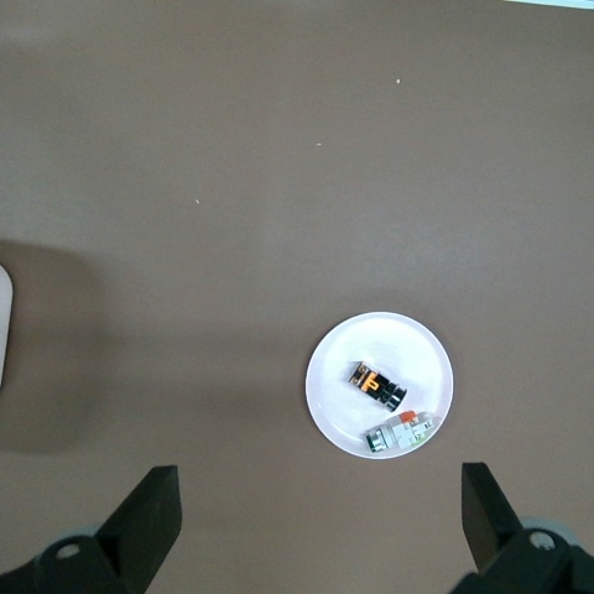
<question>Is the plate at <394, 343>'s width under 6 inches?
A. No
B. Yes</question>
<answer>A. No</answer>
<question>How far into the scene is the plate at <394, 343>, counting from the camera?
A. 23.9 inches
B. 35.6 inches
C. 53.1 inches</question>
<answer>A. 23.9 inches</answer>
